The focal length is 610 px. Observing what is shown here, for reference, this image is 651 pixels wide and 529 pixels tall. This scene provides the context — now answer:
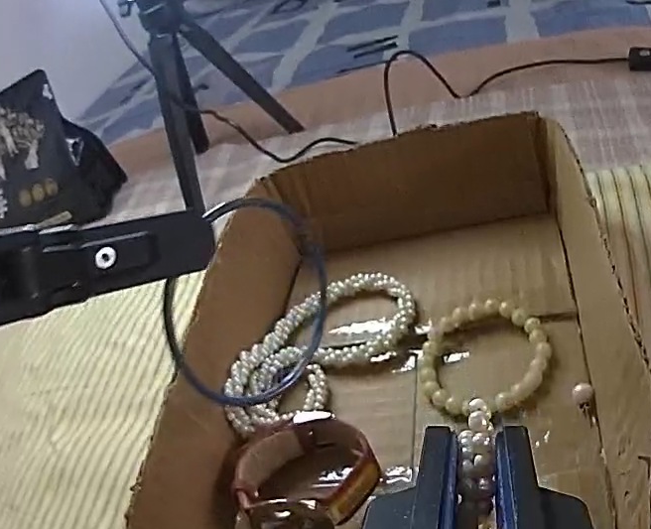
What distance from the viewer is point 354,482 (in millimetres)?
218

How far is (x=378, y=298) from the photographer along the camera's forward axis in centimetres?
31.5

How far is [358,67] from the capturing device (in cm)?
65.3

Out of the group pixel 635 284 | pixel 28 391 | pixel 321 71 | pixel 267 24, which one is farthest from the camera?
pixel 267 24

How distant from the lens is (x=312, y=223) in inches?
14.02

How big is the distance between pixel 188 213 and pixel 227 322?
0.117m

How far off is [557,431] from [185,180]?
0.348m

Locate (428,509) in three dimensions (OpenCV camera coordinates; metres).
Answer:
(0.015, 0.038, 0.090)

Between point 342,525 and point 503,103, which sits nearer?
point 342,525

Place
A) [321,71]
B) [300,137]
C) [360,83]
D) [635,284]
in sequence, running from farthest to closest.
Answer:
[321,71] → [360,83] → [300,137] → [635,284]

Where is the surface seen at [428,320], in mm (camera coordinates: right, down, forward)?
(49, 27, 292)

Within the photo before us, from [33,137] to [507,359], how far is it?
482mm

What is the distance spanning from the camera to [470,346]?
0.882 feet

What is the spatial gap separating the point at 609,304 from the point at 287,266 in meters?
0.194

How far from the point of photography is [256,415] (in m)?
0.270

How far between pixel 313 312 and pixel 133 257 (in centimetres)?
16.6

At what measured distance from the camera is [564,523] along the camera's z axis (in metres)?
0.083

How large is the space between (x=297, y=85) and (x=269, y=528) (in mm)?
539

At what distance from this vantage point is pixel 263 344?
29.8 centimetres

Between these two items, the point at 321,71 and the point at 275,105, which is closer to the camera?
the point at 275,105

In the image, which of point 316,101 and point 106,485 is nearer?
point 106,485

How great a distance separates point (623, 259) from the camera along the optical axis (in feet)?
0.905

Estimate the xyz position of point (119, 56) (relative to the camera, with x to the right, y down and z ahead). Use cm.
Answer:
(-42.2, -40.1, 111.3)
